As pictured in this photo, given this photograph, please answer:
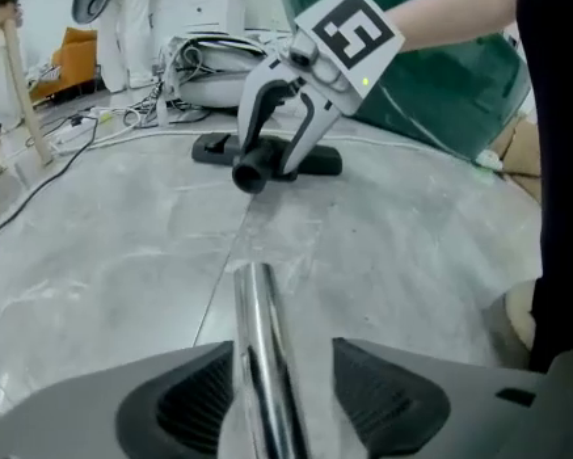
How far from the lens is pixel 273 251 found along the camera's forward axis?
0.205 meters

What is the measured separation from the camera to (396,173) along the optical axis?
40.5 cm

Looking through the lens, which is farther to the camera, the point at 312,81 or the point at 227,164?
the point at 227,164

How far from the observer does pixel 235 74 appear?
15.63 inches

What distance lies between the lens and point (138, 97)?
836mm

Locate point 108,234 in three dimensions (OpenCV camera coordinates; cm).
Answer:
(-20.9, 0.2, 18.6)

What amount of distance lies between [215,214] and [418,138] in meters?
0.846

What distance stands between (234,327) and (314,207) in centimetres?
18.1

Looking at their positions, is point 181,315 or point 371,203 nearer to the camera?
point 181,315

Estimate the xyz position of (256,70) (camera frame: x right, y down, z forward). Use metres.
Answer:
(-0.032, -0.174, 0.184)

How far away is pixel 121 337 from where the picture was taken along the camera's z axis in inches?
4.63

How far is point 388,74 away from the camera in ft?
1.750

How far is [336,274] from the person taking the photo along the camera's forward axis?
194 millimetres

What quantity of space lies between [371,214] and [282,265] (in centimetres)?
16.5

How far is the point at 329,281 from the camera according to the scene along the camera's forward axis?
187 millimetres

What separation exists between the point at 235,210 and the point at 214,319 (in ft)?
0.447

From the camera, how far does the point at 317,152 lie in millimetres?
317

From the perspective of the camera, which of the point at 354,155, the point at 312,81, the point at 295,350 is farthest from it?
the point at 354,155

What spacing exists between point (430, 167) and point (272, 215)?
54.3cm

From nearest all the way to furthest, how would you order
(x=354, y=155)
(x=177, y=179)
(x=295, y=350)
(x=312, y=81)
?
(x=295, y=350) → (x=312, y=81) → (x=177, y=179) → (x=354, y=155)

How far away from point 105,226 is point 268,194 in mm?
216

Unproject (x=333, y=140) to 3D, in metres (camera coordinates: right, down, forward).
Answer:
(0.119, -0.227, 0.479)

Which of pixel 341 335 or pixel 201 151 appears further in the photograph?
pixel 201 151
